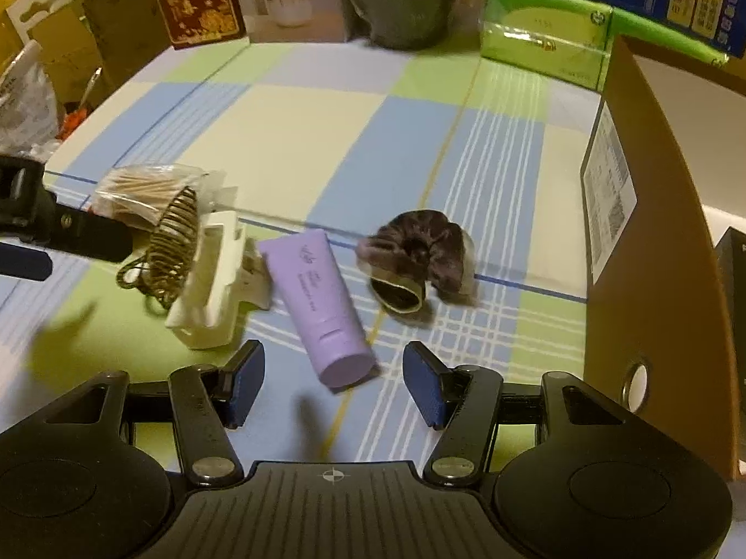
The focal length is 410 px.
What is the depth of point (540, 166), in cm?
27.6
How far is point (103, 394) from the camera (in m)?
0.077
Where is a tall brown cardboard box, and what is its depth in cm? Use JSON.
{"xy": [656, 256], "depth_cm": 11.9}
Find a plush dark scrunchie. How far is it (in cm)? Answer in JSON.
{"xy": [416, 251], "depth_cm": 20.8}
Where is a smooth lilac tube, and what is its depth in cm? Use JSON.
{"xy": [320, 305], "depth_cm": 20.3}
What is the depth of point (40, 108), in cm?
86.3
